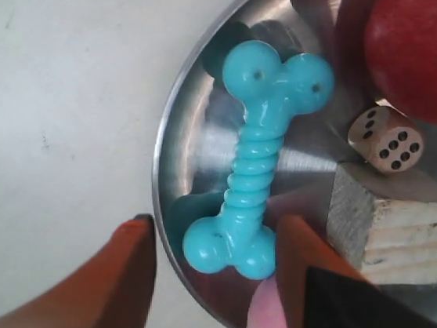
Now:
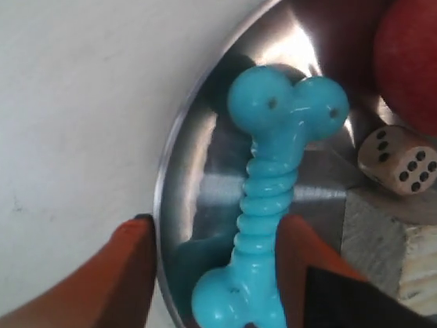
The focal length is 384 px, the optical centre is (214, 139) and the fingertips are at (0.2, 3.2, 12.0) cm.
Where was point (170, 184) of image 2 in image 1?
[169, 139]
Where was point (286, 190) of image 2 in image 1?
[271, 154]
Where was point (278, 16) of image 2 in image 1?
out of view
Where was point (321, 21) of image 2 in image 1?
[316, 1]
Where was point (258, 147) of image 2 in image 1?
[248, 113]
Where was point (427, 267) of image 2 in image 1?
[394, 238]
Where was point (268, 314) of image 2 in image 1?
[246, 260]
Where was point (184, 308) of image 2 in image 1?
[177, 248]
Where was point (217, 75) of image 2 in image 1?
[215, 45]
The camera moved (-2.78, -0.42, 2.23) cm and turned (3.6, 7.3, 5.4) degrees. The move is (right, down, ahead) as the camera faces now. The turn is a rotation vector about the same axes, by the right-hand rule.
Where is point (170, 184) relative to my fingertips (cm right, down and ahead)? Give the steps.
Same point in image 1: (169, 139)
Lens distortion: small
With the camera's turn undone = (169, 139) rotated by (-3.6, -7.3, -5.4) degrees = (120, 170)
Shift in x = 120 - 170 = -50 px
Pixels from centre = 120 - 214 = -94 px
Depth = (focal length * move right - pixels from centre * move ahead) / shift = (384 * (-2.78) - (-94) * 2.23) / (-50) = (-1067.52 - (-209.62)) / (-50) = -857.9 / (-50) = 17.2 cm
Right of the camera = (x - centre x) * depth / focal length = (170 - 214) * 17.2 / 384 = -2.0 cm
Down from the camera = (y - centre y) * depth / focal length = (184 - 139) * 17.2 / 384 = 2.0 cm
Offset = (right, down, depth) - fingertips = (-2.0, 2.0, 17.2) - (0.2, 3.2, 12.0) = (-2.2, -1.2, 5.2) cm
Between the fingers? no
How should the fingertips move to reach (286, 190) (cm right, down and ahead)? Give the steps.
Same point in image 1: (271, 154)
Lens distortion: small
With the camera's turn undone = (271, 154) rotated by (-3.6, -7.3, -5.4) degrees = (224, 175)
Shift in x = 224 - 286 = -62 px
Pixels from centre = 224 - 214 = 10 px
Depth = (focal length * move right - pixels from centre * move ahead) / shift = (384 * (-2.78) - 10 * 2.23) / (-62) = (-1067.52 - 22.3) / (-62) = -1089.82 / (-62) = 17.6 cm
Right of the camera = (x - centre x) * depth / focal length = (286 - 214) * 17.6 / 384 = 3.3 cm
Down from the camera = (y - centre y) * depth / focal length = (190 - 139) * 17.6 / 384 = 2.3 cm
Offset = (right, down, depth) - fingertips = (3.3, 2.3, 17.6) - (0.2, 3.2, 12.0) = (3.1, -0.9, 5.6) cm
Between the fingers? no
